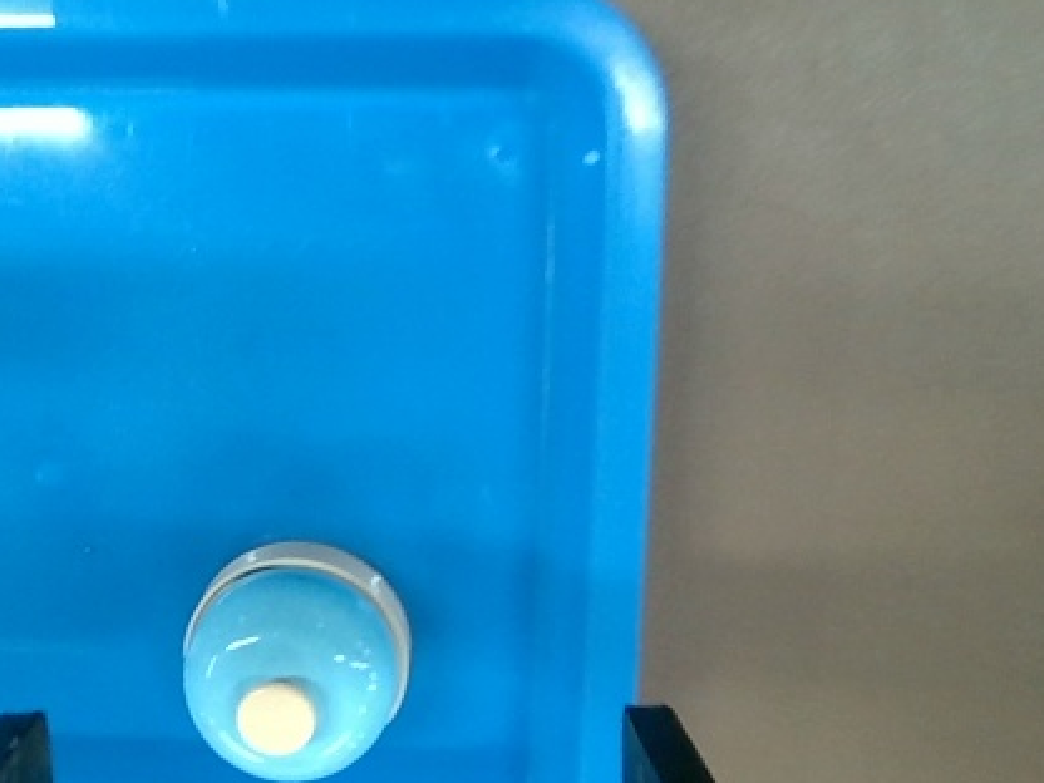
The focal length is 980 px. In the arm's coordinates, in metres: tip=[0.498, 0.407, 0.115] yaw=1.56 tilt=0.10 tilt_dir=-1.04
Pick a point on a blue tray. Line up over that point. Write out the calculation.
Blue tray: pixel (23, 299)
Spot straight below the gripper: (392, 516)
Error right in the image ≈ -0.103 m
Error up in the image ≈ 0.062 m
Image right, in the arm's axes = (cos(yaw), sin(yaw)) = (cos(1.56), sin(1.56)) = (0.011, 1.000)
Image up, in the arm's axes = (-sin(yaw), cos(yaw)) = (-1.000, 0.011)
Move = error right · image right + error up · image up = -0.103 · (0.011, 1.000) + 0.062 · (-1.000, 0.011) = (-0.063, -0.102) m
New position = tip + move = (0.498, 0.407) + (-0.063, -0.102) = (0.435, 0.305) m
Length of the move = √((-0.063)² + (-0.102)²) = 0.120 m
Lined up to begin with (within 0.02 m)? 0.120 ≥ 0.02, so no
